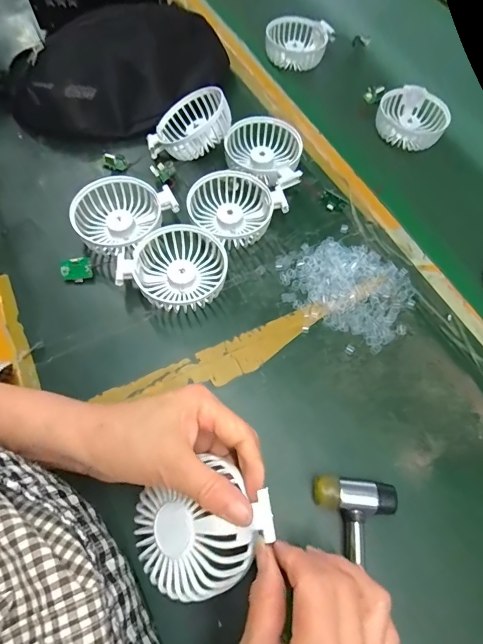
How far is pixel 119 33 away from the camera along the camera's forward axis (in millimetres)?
439

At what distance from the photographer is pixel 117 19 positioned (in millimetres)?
441

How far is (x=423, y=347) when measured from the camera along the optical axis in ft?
1.218

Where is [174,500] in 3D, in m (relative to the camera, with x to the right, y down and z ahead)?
(-0.044, 0.118, 0.256)

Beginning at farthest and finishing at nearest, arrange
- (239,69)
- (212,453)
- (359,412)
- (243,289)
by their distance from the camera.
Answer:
(239,69) > (243,289) > (359,412) > (212,453)

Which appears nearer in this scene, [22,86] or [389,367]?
[389,367]

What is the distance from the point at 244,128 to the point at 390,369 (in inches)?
12.92

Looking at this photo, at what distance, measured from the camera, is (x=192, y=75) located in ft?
1.607

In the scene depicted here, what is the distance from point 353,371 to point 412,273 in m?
0.131

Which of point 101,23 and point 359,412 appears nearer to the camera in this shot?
point 359,412

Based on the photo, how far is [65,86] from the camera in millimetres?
470

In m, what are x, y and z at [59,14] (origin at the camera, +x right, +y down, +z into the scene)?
(-0.265, -0.447, 0.563)

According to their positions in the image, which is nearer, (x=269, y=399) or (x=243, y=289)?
(x=269, y=399)

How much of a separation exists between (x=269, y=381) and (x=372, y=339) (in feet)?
0.359

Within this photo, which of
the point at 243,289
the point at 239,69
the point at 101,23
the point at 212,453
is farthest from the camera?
the point at 239,69

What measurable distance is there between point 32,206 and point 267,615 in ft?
1.442

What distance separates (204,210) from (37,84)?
0.261 meters

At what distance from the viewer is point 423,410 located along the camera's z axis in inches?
13.53

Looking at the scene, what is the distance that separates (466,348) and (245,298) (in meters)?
0.218

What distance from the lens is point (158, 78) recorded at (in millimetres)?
470

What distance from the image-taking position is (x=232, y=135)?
1.525 ft

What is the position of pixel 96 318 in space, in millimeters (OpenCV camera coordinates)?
(-139, -3, 373)

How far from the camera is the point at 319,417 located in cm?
34.7
